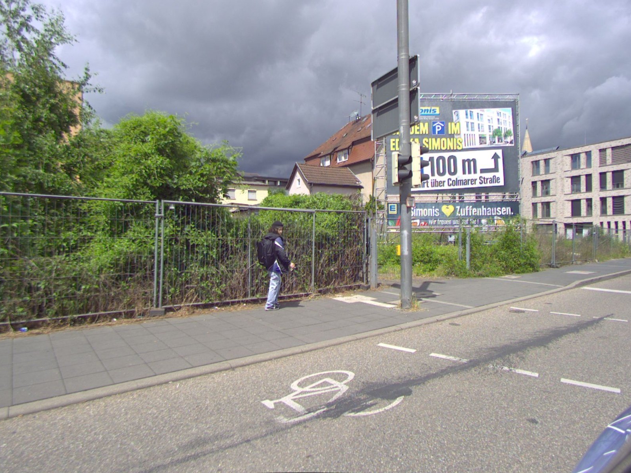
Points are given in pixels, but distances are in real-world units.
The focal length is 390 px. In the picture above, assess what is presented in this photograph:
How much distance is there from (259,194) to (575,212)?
153 feet

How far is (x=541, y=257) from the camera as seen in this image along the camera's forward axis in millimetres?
16078

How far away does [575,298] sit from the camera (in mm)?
9268

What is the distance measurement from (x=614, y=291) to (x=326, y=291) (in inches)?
298

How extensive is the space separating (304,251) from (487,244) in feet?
37.5

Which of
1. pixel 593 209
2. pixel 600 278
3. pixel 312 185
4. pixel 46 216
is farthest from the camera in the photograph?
pixel 593 209

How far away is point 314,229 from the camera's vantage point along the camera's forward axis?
9.00m

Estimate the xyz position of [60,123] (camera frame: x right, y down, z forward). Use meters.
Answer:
(-5.41, -2.30, 8.13)

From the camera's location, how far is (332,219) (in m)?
9.77

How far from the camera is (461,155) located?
17.3 meters

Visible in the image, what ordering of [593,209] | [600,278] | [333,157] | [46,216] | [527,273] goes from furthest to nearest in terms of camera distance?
[593,209], [333,157], [527,273], [600,278], [46,216]

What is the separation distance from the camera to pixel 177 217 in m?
7.82

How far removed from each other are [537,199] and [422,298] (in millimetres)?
64967

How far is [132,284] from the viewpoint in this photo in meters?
6.68

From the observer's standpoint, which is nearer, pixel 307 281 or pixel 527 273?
pixel 307 281

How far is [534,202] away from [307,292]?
218ft

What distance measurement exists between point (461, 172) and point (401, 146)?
10838mm

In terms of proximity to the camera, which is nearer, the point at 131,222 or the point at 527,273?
the point at 131,222

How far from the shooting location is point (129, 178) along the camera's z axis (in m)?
7.18

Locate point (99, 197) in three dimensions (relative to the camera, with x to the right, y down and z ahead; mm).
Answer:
(-3457, -606, 6170)

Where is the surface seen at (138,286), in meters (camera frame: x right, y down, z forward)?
(-3.05, 0.84, 6.68)

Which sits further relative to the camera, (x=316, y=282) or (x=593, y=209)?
(x=593, y=209)

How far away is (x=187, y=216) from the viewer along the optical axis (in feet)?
25.8
